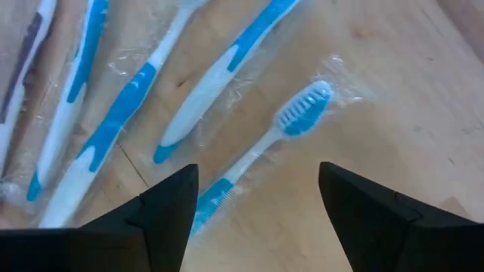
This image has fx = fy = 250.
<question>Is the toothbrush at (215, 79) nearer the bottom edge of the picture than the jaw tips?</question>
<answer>No.</answer>
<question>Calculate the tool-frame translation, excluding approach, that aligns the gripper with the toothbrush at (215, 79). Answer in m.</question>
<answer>Left by 0.023 m / up by 0.039 m.</answer>
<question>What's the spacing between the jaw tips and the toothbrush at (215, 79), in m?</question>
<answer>About 0.050 m.</answer>
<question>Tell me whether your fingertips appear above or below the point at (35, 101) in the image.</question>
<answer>Below.</answer>
